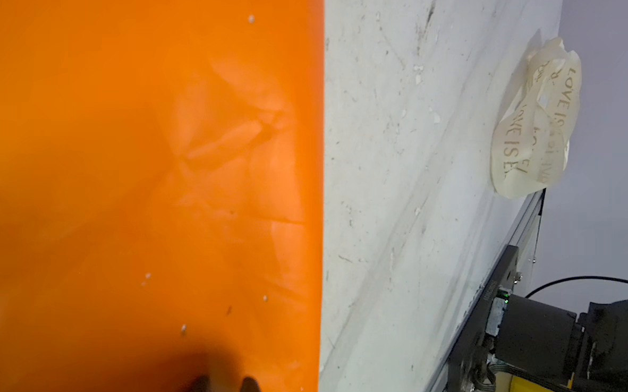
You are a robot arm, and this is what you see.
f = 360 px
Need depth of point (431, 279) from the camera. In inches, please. 9.8
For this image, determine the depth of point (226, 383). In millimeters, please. 97
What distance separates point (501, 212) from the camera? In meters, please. 0.405
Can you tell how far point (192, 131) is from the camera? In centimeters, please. 6.8
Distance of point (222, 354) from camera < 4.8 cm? no
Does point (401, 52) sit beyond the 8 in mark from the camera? no
